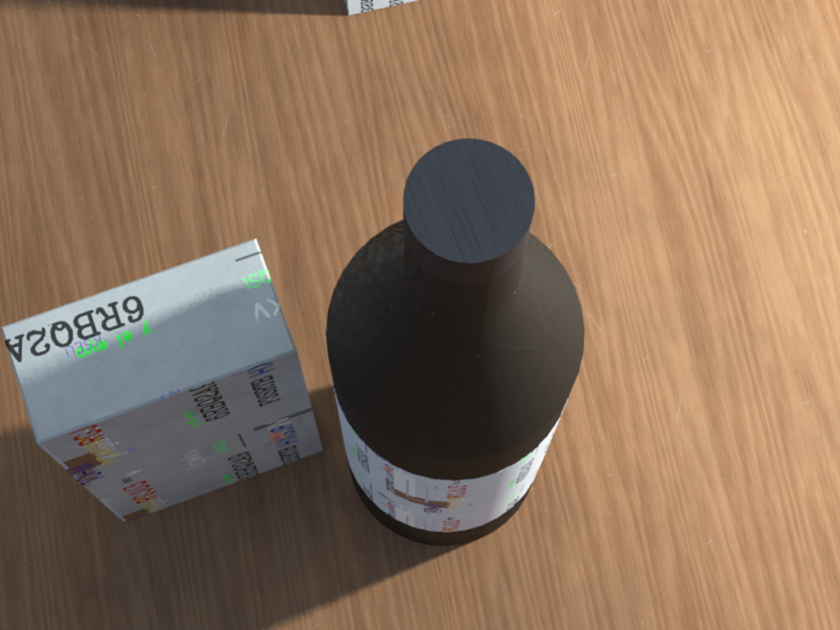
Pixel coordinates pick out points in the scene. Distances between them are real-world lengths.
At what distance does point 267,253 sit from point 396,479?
0.182 metres

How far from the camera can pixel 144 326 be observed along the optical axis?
51.3 cm

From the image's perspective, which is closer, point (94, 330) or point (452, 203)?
point (452, 203)

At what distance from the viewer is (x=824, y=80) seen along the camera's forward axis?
712 mm

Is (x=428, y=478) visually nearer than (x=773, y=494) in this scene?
Yes

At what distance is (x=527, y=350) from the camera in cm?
45.3

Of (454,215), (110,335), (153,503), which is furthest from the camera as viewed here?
(153,503)

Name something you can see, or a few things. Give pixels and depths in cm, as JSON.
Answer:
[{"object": "bottle", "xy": [453, 349], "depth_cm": 43.9}]

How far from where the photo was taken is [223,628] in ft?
2.128

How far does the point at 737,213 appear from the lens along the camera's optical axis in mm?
696

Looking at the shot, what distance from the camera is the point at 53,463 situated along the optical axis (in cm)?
66.6

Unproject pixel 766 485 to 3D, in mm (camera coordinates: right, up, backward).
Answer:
(138, -68, -665)

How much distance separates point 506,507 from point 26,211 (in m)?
0.241

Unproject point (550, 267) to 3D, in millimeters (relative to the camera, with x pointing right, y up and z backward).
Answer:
(37, 14, -476)

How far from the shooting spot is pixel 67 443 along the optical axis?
51.6 centimetres

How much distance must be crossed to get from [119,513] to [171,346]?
148 mm

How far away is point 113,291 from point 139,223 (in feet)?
0.592

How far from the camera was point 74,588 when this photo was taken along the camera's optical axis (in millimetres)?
652
